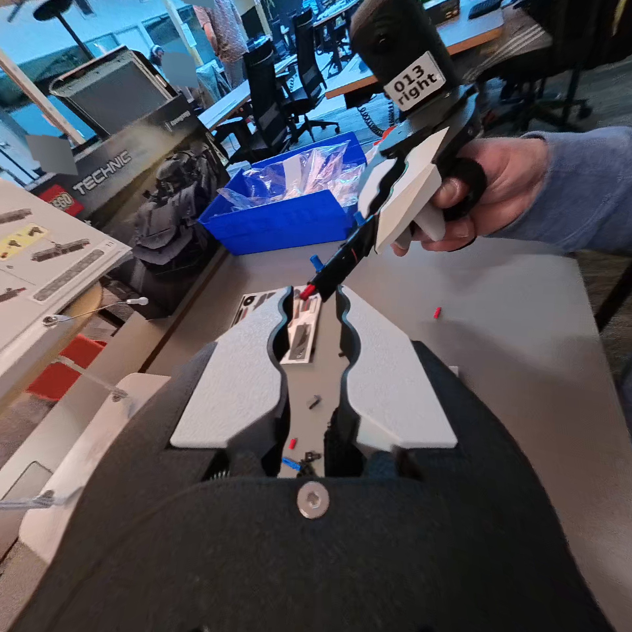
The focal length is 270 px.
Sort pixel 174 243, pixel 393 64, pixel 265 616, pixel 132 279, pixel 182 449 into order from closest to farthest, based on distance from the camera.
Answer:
pixel 265 616 < pixel 182 449 < pixel 393 64 < pixel 132 279 < pixel 174 243

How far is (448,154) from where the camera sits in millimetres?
171

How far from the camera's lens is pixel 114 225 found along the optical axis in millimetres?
438

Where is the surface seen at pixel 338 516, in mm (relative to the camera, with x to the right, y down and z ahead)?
(4, 36, 47)

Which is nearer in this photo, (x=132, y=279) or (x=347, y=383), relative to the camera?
(x=347, y=383)

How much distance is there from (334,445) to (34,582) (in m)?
0.370

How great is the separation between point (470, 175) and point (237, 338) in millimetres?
189

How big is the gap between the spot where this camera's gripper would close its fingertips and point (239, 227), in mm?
409

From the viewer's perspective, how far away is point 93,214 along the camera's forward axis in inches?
16.19

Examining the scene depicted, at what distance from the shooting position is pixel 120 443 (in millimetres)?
62

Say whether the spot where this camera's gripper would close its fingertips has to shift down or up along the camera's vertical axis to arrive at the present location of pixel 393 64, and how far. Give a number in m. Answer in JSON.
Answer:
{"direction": "up", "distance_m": 0.178}

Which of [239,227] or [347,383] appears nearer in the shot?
[347,383]

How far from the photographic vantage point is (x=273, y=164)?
58.4 cm

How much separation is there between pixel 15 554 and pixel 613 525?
600 mm

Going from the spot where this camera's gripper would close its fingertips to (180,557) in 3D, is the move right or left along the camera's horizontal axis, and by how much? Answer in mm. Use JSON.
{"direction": "left", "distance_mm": 22}

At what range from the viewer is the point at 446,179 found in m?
0.181

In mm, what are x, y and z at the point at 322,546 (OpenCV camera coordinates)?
(1, 38, 43)

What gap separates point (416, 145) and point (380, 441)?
23.0 centimetres

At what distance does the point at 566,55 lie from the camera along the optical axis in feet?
3.999

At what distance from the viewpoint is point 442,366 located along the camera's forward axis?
8.3cm

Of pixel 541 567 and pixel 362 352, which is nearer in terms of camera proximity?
pixel 541 567

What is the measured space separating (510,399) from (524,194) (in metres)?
0.182

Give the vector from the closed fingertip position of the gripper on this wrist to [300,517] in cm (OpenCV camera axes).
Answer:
(-0.3, 5.1, -10.4)

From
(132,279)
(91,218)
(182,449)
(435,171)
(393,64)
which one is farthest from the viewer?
(132,279)

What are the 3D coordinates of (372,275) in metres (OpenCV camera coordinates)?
(0.085, -0.060, 0.397)

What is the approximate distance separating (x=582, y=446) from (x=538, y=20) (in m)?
1.937

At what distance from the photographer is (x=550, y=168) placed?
0.721 feet
